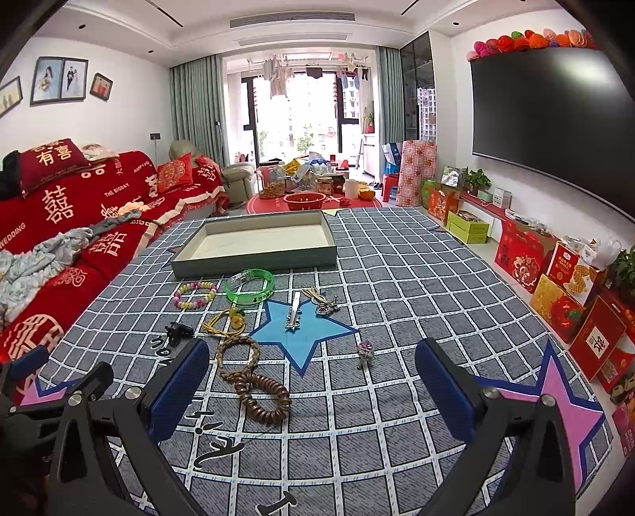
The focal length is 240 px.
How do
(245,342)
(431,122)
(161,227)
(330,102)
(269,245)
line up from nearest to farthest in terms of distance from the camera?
(245,342)
(269,245)
(161,227)
(431,122)
(330,102)

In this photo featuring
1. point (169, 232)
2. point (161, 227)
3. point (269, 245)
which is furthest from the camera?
point (161, 227)

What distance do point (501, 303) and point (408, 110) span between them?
3.50m

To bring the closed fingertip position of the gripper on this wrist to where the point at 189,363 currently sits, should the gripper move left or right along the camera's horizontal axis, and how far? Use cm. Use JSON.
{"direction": "left", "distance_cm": 5.0}

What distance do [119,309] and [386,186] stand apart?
2914 mm

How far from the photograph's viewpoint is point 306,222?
1.874 ft

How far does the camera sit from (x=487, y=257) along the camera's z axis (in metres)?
1.52

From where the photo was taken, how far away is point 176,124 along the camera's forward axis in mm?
2715

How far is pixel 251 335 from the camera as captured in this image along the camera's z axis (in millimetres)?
275

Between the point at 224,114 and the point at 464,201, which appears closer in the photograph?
the point at 464,201

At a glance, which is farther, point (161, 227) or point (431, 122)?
point (431, 122)

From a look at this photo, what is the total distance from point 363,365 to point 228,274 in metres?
0.27

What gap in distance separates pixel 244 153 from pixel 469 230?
4225 mm

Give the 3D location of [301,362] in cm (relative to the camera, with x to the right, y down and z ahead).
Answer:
(-1.0, 9.3, 23.8)

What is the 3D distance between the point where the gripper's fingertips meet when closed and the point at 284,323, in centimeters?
16.7

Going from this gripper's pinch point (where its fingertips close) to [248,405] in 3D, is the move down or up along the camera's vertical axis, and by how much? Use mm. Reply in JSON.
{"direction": "down", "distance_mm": 81}

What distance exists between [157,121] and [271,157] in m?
2.52

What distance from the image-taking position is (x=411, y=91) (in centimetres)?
244.2

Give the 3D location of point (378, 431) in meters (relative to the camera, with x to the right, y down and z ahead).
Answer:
(0.056, 0.132, 0.164)

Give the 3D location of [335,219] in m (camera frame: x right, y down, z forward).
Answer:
(0.061, -0.131, 0.608)

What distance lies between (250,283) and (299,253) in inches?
3.57

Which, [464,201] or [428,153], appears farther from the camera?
[428,153]

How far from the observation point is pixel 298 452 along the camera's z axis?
15.3 centimetres

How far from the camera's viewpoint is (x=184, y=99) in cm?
254.8

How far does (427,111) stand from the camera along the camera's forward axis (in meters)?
2.21

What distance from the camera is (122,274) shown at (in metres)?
0.42

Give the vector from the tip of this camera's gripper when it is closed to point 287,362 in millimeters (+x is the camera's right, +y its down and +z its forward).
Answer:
(-25, 58, 110)
